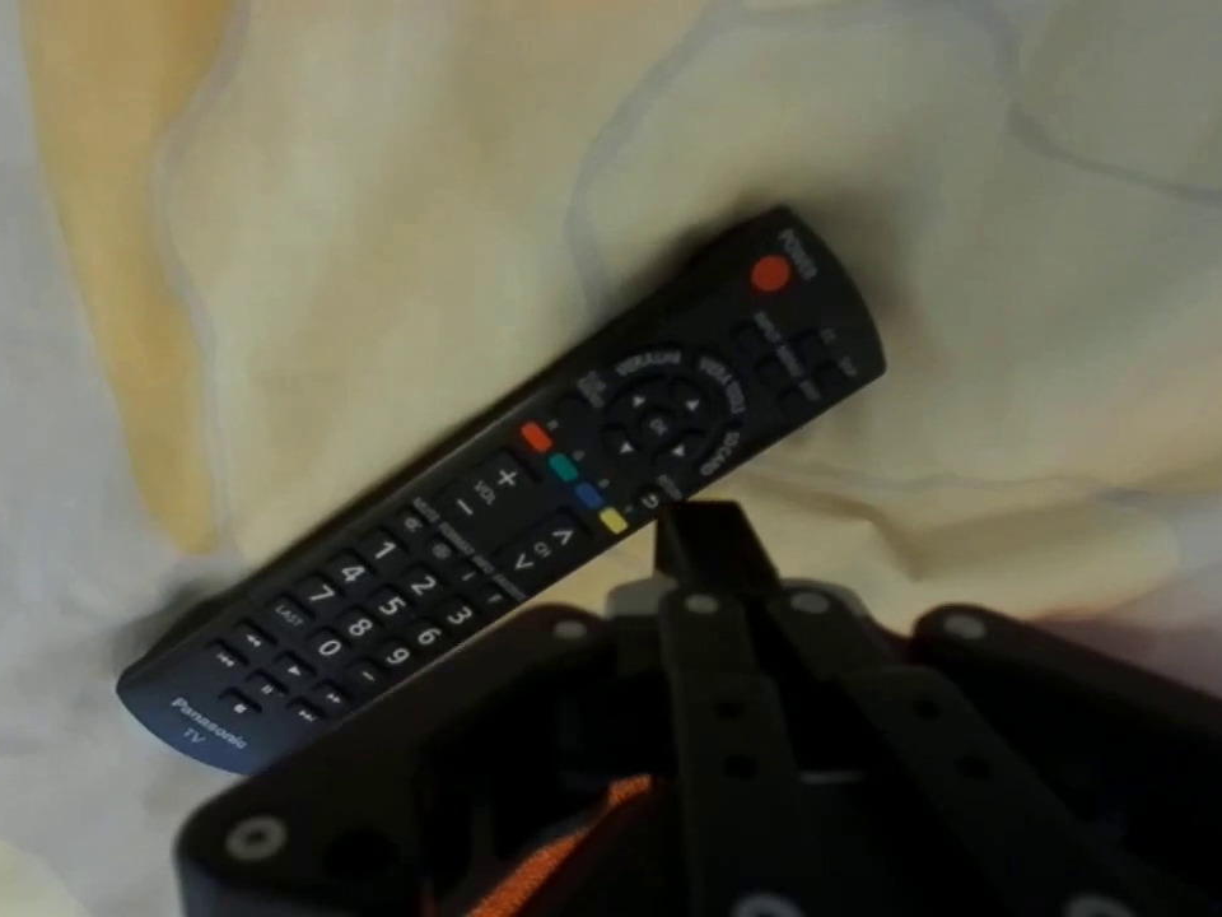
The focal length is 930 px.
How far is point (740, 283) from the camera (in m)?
0.199
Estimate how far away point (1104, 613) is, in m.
0.279
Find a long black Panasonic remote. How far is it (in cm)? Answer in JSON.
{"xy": [745, 348], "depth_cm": 20.5}
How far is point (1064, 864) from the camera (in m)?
0.073
